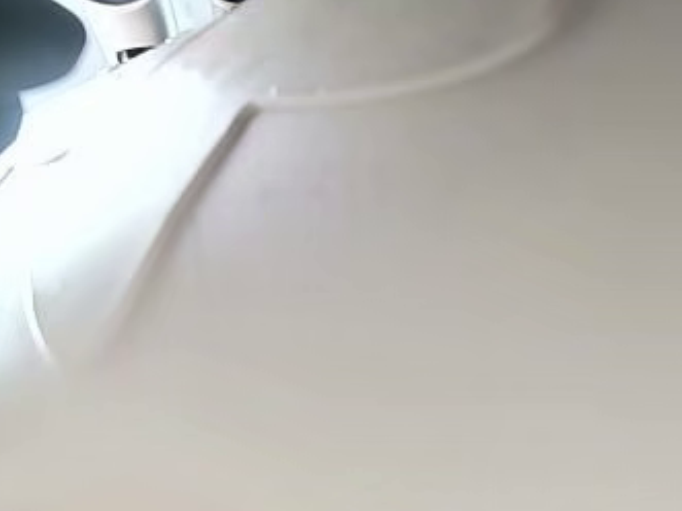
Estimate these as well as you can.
How far is it from pixel (x=124, y=349) over to pixel (x=392, y=468) (centimetres)? A rough figure will do. About 5 centimeters
How far is it from pixel (x=505, y=404) over to pixel (x=219, y=188) (centimetres)? A rough figure will do. About 5 centimeters
How far is it from pixel (x=299, y=112) over to pixel (x=308, y=310) (centimetres)? A rough figure will do. About 3 centimeters
Is pixel (x=392, y=468) in excess of 14 centimeters from the lens? (Y/N) N
What's the z-distance of pixel (x=505, y=404) from the camera (centimetres)? A rough figure will do. About 8 centimeters
I'd like the distance from the camera to pixel (x=124, y=349). Use centimetres. A rough figure will do. About 10 centimeters
